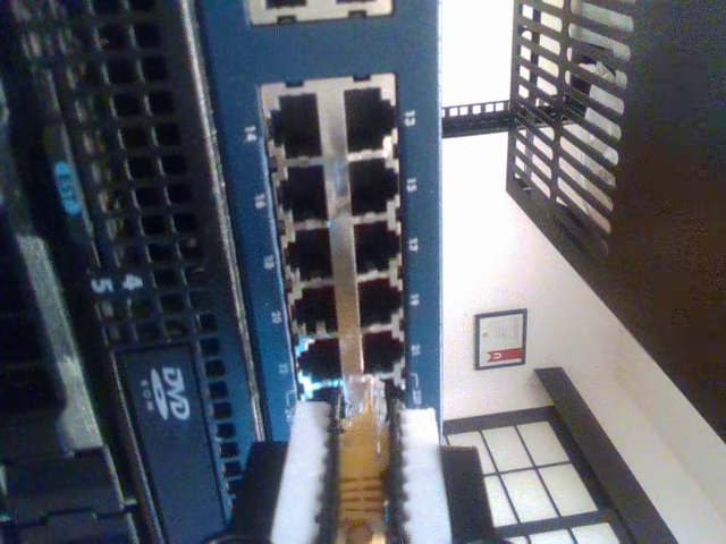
(1) Could you tell me how far apart the point at x=86, y=391 and the port block at x=342, y=227 really are?
Solution: Approx. 62 mm
(2) Can you measure the point at x=526, y=366 to the point at x=2, y=51?
Solution: Approx. 5532 mm
(3) How far does the point at x=86, y=391 lie from the point of view of this shot?
Solution: Approx. 141 mm
(4) Does the point at x=632, y=448 or the port block at x=342, y=227 sit farther from the camera?
Solution: The point at x=632, y=448
(5) Is the point at x=224, y=374 out past 70 mm from the camera? Yes or no?
Solution: Yes
